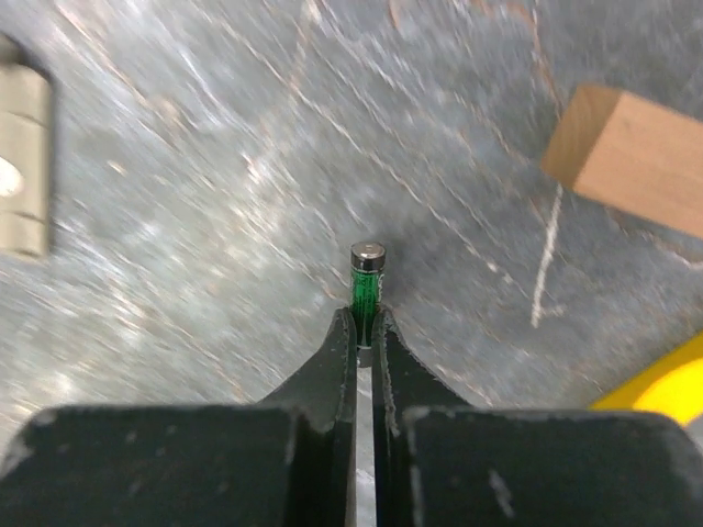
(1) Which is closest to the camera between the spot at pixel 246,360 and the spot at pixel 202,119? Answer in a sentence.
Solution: Out of the spot at pixel 246,360 and the spot at pixel 202,119, closest to the camera is the spot at pixel 202,119.
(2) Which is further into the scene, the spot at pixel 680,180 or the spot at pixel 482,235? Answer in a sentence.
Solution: Between the spot at pixel 680,180 and the spot at pixel 482,235, the more distant from the lens is the spot at pixel 482,235.
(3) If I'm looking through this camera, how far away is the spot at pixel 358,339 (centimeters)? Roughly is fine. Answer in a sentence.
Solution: The distance between the lens and the spot at pixel 358,339 is 11 centimeters.
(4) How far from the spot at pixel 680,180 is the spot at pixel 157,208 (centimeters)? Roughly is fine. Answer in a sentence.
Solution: The distance from the spot at pixel 157,208 to the spot at pixel 680,180 is 14 centimeters.
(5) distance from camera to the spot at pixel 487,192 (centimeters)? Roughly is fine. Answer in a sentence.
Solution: In this image, the depth of the spot at pixel 487,192 is roughly 14 centimeters.
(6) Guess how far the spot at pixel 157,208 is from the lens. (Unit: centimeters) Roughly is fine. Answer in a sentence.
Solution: The distance from the camera to the spot at pixel 157,208 is 14 centimeters.
